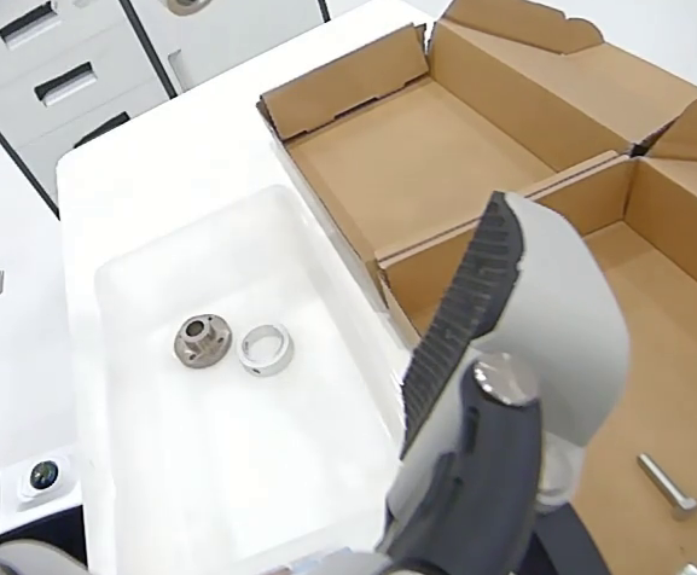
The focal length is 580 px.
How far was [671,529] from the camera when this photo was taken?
15.40 inches

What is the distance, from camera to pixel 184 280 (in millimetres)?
591

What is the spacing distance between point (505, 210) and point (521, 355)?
2.7cm

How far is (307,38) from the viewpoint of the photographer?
884 millimetres

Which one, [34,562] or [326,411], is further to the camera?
[326,411]

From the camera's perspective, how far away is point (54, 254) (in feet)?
5.77

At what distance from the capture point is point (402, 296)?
497 mm

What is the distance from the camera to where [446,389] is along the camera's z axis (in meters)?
0.09

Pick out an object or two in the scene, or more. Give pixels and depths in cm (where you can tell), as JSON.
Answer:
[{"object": "small bright ring", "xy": [262, 347]}, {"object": "steel bolt", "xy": [666, 488], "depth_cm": 40.1}, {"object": "dull grey flanged hub", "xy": [202, 337], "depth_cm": 52.3}]

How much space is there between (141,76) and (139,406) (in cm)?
79.5

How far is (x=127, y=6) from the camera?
971 mm

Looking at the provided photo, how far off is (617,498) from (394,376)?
6.25 inches

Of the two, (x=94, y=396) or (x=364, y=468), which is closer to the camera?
(x=364, y=468)

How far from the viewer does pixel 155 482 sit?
46.9 cm

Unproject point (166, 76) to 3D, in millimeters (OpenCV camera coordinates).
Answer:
(-368, -419, 1092)

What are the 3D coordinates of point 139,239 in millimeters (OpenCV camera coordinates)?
(-255, -53, 671)

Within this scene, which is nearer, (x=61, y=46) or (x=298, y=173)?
(x=298, y=173)

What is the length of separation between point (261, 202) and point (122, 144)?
37.7 cm
